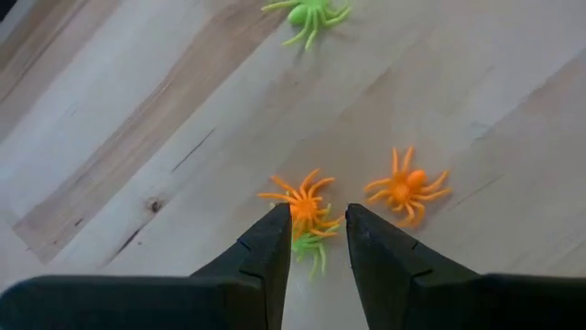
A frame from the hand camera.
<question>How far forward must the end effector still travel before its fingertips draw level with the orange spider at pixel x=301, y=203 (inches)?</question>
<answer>About 0.5 in.</answer>
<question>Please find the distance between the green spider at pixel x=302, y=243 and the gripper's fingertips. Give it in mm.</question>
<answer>About 21 mm from the green spider at pixel x=302, y=243.</answer>
